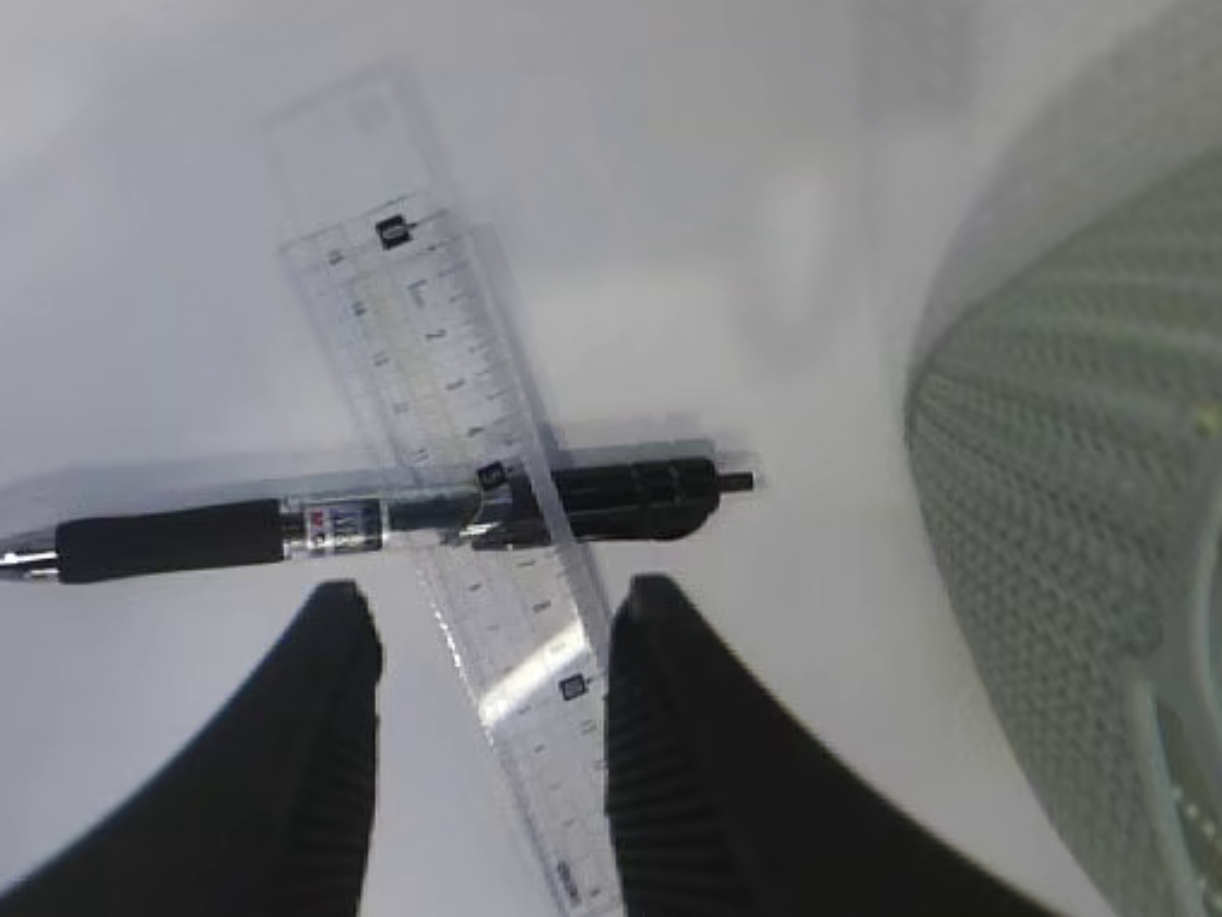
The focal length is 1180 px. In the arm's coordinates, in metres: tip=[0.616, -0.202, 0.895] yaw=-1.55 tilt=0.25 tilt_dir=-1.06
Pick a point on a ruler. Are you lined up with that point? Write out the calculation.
Ruler: pixel (388, 277)
Spot straight below the gripper: (359, 353)
Offset right in the image ~ 0.005 m
Offset up in the image ~ 0.014 m
Image right, in the arm's axes = (cos(yaw), sin(yaw)) = (cos(-1.55), sin(-1.55)) = (0.021, -1.000)
Image up, in the arm's axes = (-sin(yaw), cos(yaw)) = (1.000, 0.021)
Move = offset right * image right + offset up * image up = 0.005 * (0.021, -1.000) + 0.014 * (1.000, 0.021) = (0.014, -0.005) m
Goal = tip + move = (0.616, -0.202) + (0.014, -0.005) = (0.630, -0.207) m
Length of the move = sqrt(0.014**2 + (-0.005)**2) = 0.015 m
Lined up (within 0.02 m)? 0.015 < 0.02, so yes
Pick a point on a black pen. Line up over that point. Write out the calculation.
Black pen: pixel (667, 497)
Spot straight below the gripper: (359, 353)
Offset right in the image ~ 0.059 m
Offset up in the image ~ -0.033 m
Image right, in the arm's axes = (cos(yaw), sin(yaw)) = (cos(-1.55), sin(-1.55)) = (0.021, -1.000)
Image up, in the arm's axes = (-sin(yaw), cos(yaw)) = (1.000, 0.021)
Move = offset right * image right + offset up * image up = 0.059 * (0.021, -1.000) + (-0.033) * (1.000, 0.021) = (-0.032, -0.060) m
Goal = tip + move = (0.616, -0.202) + (-0.032, -0.060) = (0.584, -0.262) m
Length of the move = sqrt((-0.032)**2 + (-0.060)**2) = 0.068 m
Lined up before the move (within 0.02 m)? 0.068 >= 0.02, so no
